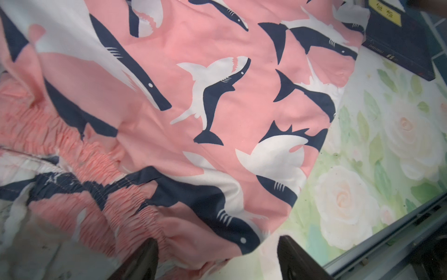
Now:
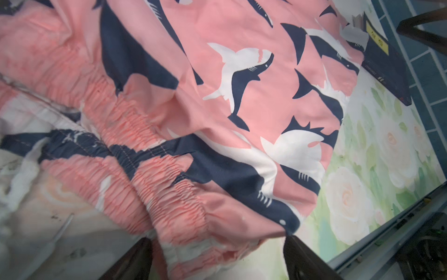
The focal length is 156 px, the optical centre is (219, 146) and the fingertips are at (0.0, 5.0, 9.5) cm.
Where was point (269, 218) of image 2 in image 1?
[225, 238]
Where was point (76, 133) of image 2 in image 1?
[55, 175]
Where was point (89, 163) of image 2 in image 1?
[68, 199]
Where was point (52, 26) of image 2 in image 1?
[21, 93]
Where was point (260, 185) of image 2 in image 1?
[221, 204]
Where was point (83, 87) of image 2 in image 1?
[53, 138]
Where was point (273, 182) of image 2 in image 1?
[240, 197]
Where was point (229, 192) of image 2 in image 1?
[195, 211]
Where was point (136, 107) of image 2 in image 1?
[99, 147]
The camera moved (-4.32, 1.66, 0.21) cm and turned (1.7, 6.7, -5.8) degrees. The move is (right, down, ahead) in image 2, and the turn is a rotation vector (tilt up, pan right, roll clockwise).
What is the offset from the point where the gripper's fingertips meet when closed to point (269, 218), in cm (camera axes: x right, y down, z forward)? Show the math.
Match in image 1: (225, 238)
Lens distortion: small
Without the rotation = (225, 238) rotated by (-1.7, -6.7, 5.8) degrees = (197, 244)
Shift in x = 197 - 269 = -72 px
Pixels from centre = 197 - 219 = -22 px
Depth = (focal length × move right - pixels from centre × move ahead) / shift = (156 × (-4.32) - (-22) × 0.21) / (-72) = (-673.92 - (-4.62)) / (-72) = -669.3 / (-72) = 9.3 cm
Right of the camera ≈ 3.0 cm
Down from the camera ≈ 4.0 cm
From the fingertips = (right, down, depth) - fingertips = (3.0, 4.0, 9.3) - (0.0, 5.0, 9.5) = (3.0, -1.0, -0.2) cm
Would closing now pinch that exact spot? maybe
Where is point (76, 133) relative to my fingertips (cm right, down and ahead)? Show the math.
Match in image 1: (55, 175)
Lens distortion: small
Without the rotation = (55, 175) rotated by (-1.7, -6.7, 5.8) degrees = (7, 164)
Shift in x = 7 - 76 = -69 px
Pixels from centre = 7 - 219 = -212 px
Depth = (focal length × move right - pixels from centre × move ahead) / shift = (156 × (-4.32) - (-212) × 0.21) / (-69) = (-673.92 - (-44.52)) / (-69) = -629.4 / (-69) = 9.1 cm
Right of the camera = (x - centre x) × depth / focal length = (76 - 219) × 9.1 / 156 = -8.3 cm
Down from the camera = (y - centre y) × depth / focal length = (133 - 146) × 9.1 / 156 = -0.8 cm
From the fingertips = (right, down, depth) - fingertips = (-8.3, -0.8, 9.1) - (0.0, 5.0, 9.5) = (-8.3, -5.8, -0.4) cm
Would closing now pinch that exact spot? no
